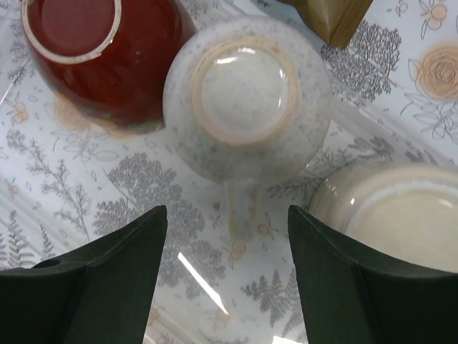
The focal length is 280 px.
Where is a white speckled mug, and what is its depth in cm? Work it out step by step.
Pixel: (247, 92)
Opposite edges: (202, 31), (293, 175)
Size in the image = sqrt((293 - 202)^2 + (175 - 31)^2) = 170 px
Real size ≈ 8.7 cm
Distance = focal length * real size / size in the image = 280 * 8.7 / 170 = 14.3 cm
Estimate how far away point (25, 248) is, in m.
0.248
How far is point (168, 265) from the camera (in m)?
0.234
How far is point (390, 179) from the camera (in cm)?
12.7
